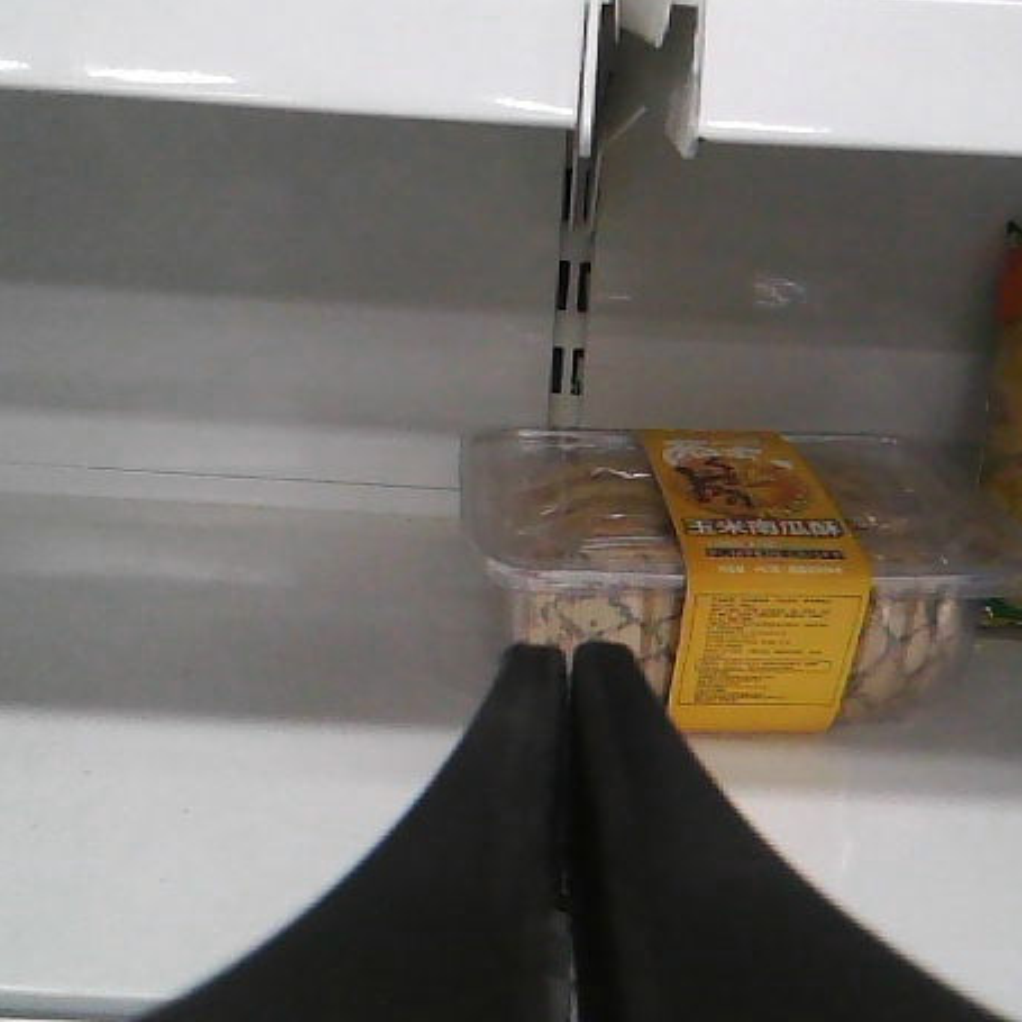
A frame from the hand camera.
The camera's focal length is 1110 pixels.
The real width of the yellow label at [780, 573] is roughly 72 millimeters.
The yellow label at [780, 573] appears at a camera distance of 425 millimeters.
